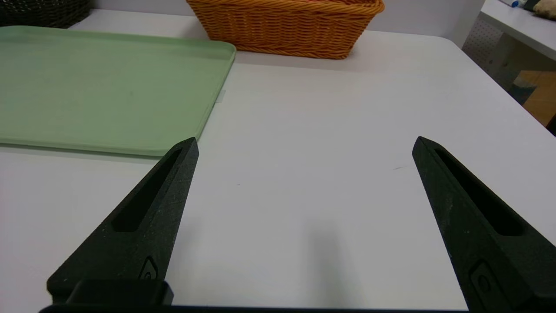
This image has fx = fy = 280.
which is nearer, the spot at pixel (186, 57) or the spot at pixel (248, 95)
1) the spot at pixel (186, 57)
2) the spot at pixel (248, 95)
2
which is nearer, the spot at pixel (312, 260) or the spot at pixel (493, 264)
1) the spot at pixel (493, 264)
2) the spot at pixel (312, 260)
1
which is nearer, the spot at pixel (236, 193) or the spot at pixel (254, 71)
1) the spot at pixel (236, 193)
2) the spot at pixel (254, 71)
1
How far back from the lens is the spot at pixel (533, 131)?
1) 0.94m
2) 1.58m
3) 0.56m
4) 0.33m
4
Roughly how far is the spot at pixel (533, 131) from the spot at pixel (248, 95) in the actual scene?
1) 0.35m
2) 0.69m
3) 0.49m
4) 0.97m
1
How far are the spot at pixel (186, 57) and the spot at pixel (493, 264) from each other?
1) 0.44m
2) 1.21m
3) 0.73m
1
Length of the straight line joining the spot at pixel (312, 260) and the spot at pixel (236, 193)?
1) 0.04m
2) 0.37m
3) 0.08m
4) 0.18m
3
